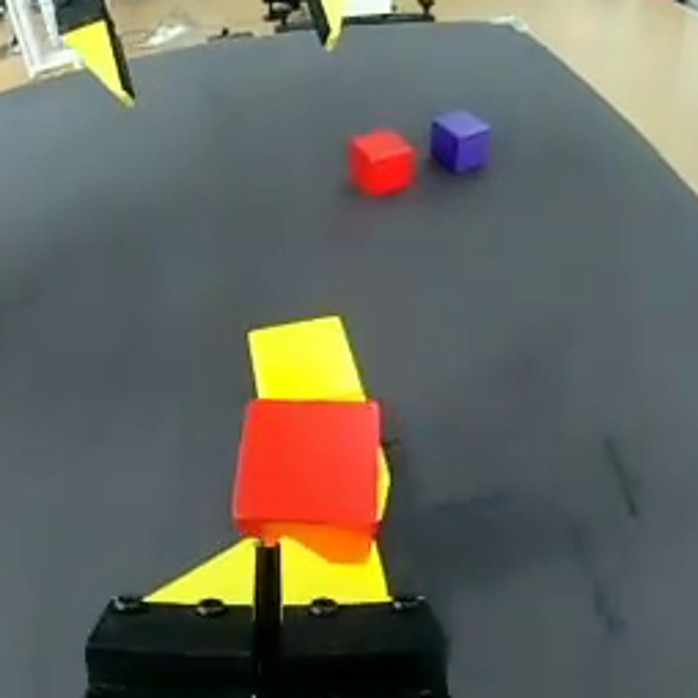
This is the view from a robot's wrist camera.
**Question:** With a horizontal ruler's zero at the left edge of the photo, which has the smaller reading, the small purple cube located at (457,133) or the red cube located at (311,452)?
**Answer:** the red cube

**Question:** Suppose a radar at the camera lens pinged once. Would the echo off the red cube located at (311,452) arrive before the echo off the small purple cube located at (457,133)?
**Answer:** yes

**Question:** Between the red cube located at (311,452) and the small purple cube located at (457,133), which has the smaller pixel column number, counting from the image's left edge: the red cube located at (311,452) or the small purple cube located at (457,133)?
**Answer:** the red cube

